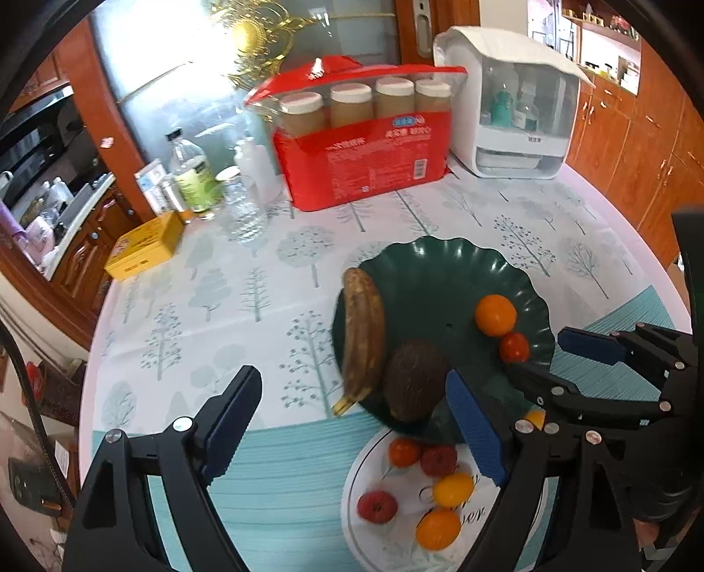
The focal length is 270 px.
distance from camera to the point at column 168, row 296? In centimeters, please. approx. 37.1 centimeters
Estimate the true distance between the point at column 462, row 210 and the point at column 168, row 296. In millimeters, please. approx. 498 millimeters
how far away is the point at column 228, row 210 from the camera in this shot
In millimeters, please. approx. 382 millimeters
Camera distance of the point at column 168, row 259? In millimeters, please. approx. 427 millimeters
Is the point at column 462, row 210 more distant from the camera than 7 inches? yes
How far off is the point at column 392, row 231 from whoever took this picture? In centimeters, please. approx. 38.3 centimeters
